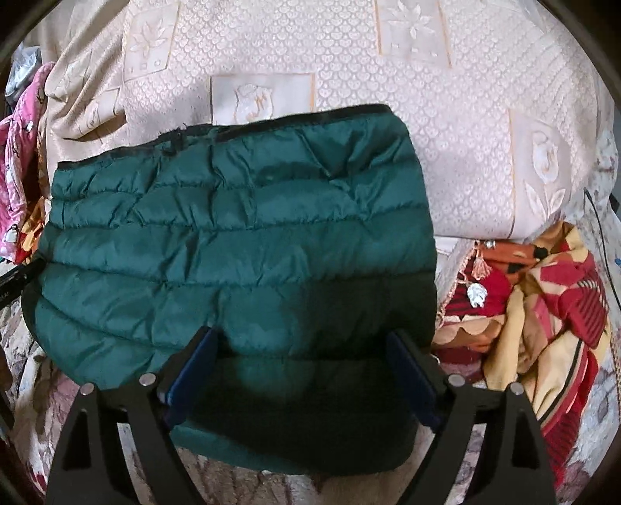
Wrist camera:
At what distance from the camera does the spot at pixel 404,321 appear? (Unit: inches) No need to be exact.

5 in

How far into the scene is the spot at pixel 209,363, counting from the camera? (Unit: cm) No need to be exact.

10 cm

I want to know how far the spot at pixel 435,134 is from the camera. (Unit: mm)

178 mm

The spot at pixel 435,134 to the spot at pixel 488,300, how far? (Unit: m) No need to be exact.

0.17 m

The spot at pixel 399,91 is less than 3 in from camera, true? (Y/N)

N

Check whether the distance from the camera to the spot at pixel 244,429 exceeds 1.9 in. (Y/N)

Y

